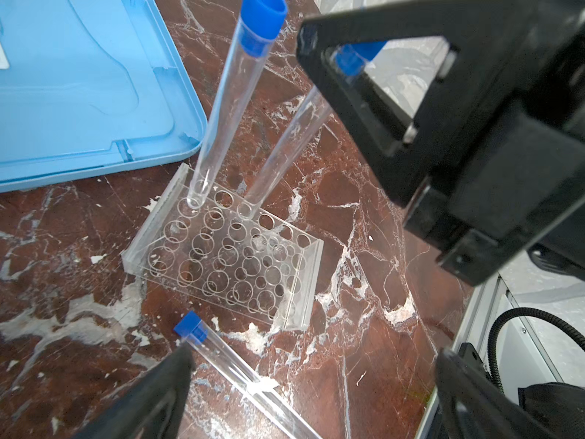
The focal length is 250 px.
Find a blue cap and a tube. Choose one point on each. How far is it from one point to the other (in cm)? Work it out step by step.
Blue cap: at (191, 325), depth ≈ 17.4 cm
Tube: at (262, 14), depth ≈ 8.9 cm
Gap in the image plane ≈ 15.2 cm
Depth gap = 17.4 - 8.9 = 8.5 cm
Straight-line distance = √(gap in the image plane² + depth gap²) = √(15.2² + 8.5²) = 17.4 cm
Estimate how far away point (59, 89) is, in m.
0.183
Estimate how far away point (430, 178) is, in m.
0.084
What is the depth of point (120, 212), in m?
0.184
